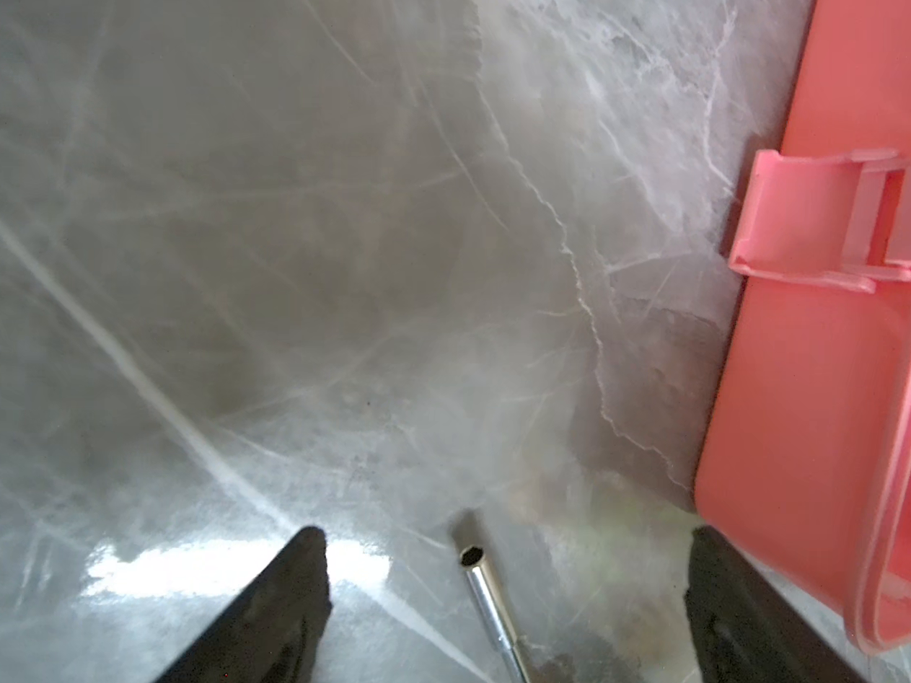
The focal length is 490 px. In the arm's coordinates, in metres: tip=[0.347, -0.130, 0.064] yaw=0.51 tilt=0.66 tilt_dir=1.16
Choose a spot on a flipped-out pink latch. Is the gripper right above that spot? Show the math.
Flipped-out pink latch: at (814, 200)
Spot straight below the gripper: (401, 456)
Gap right in the picture: about 0.156 m
Gap up in the picture: about 0.073 m
Picture right, in the arm's axes = (cos(yaw), sin(yaw)) = (cos(0.51), sin(0.51)) = (0.873, 0.488)
Picture up, in the arm's axes = (-sin(yaw), cos(yaw)) = (-0.488, 0.873)
Move = gap right * picture right + gap up * picture up = 0.156 * (0.873, 0.488) + 0.073 * (-0.488, 0.873) = (0.101, 0.140) m
Target = tip + move = (0.347, -0.130) + (0.101, 0.140) = (0.448, 0.010) m
Distance to move = sqrt(0.101^2 + 0.140^2) = 0.173 m
Lined up (within 0.02 m)? 0.173 >= 0.02, so no
